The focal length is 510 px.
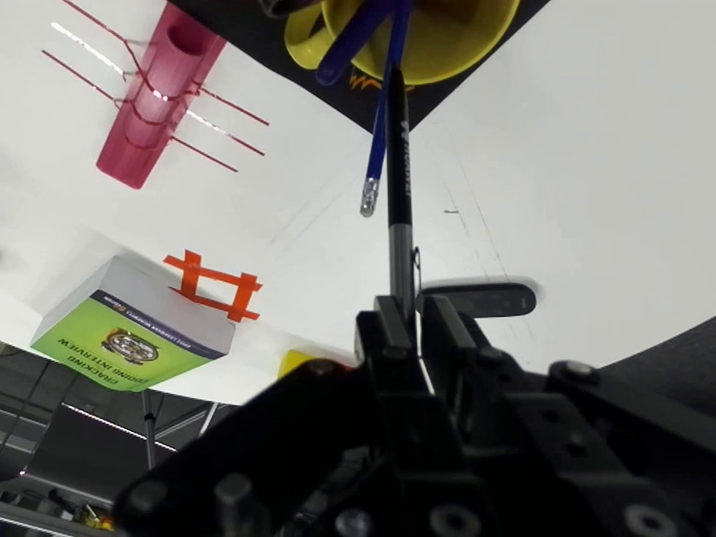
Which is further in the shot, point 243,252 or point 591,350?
point 591,350

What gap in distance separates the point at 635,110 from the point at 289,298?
14.81 inches

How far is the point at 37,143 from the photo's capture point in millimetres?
438

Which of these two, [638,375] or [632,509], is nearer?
[632,509]

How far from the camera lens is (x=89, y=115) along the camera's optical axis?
0.406 metres

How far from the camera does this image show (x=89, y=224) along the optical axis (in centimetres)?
52.1

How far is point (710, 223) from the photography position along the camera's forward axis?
1.410ft

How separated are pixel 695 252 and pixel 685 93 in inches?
6.56

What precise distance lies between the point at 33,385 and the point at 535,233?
3415 mm

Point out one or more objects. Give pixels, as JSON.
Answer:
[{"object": "blue pencil", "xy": [376, 157]}]

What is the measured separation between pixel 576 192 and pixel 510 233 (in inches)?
2.58

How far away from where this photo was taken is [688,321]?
53.1cm

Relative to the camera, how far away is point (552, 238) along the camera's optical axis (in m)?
0.461

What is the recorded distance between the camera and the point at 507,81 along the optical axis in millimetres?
349

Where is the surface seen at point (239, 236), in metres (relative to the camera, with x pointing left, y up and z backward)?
(0.120, 0.032, -0.507)

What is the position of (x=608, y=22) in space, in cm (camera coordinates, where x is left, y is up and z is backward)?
(-14.6, 14.5, -31.4)

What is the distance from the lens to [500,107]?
365 mm

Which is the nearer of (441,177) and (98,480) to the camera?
(441,177)
